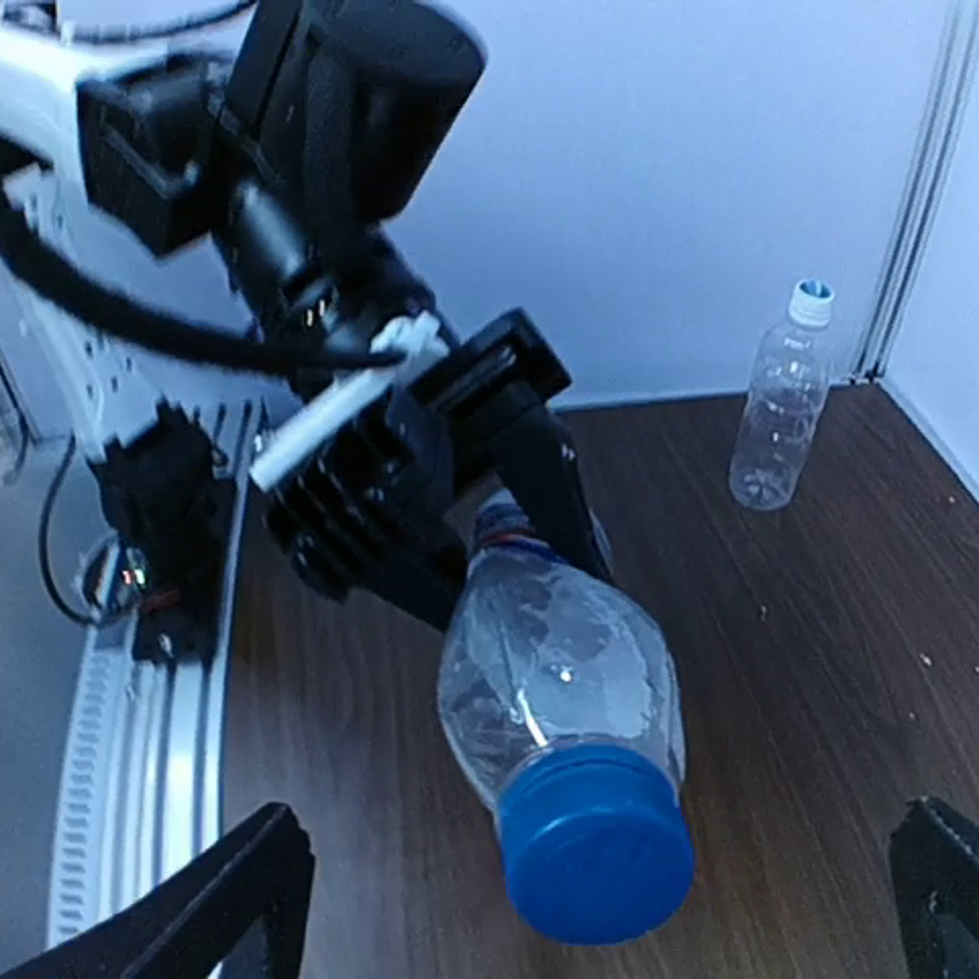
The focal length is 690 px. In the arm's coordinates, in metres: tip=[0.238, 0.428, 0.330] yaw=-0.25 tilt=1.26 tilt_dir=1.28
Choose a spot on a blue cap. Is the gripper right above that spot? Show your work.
Blue cap: at (590, 820)
Going straight down, the gripper lands at: (604, 855)
Offset right in the picture ≈ -0.003 m
Offset up in the picture ≈ 0.002 m
Picture right, in the arm's axes = (cos(yaw), sin(yaw)) = (cos(-0.25), sin(-0.25)) = (0.969, -0.247)
Picture up, in the arm's axes = (-sin(yaw), cos(yaw)) = (0.247, 0.969)
Move = offset right · picture right + offset up · picture up = -0.003 · (0.969, -0.247) + 0.002 · (0.247, 0.969) = (-0.002, 0.003) m
Goal = tip + move = (0.238, 0.428) + (-0.002, 0.003) = (0.236, 0.431) m
Length of the move = √((-0.002)² + 0.003²) = 0.004 m
Lined up (within 0.02 m)? 0.004 < 0.02, so yes
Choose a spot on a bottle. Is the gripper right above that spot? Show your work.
Bottle: at (557, 684)
Going straight down, the gripper lands at: (604, 855)
Offset right in the picture ≈ -0.007 m
Offset up in the picture ≈ 0.035 m
Picture right, in the arm's axes = (cos(yaw), sin(yaw)) = (cos(-0.25), sin(-0.25)) = (0.969, -0.247)
Picture up, in the arm's axes = (-sin(yaw), cos(yaw)) = (0.247, 0.969)
Move = offset right · picture right + offset up · picture up = -0.007 · (0.969, -0.247) + 0.035 · (0.247, 0.969) = (0.002, 0.036) m
Goal = tip + move = (0.238, 0.428) + (0.002, 0.036) = (0.240, 0.464) m
Length of the move = √(0.002² + 0.036²) = 0.036 m
Lined up (within 0.02 m)? 0.036 ≥ 0.02, so no
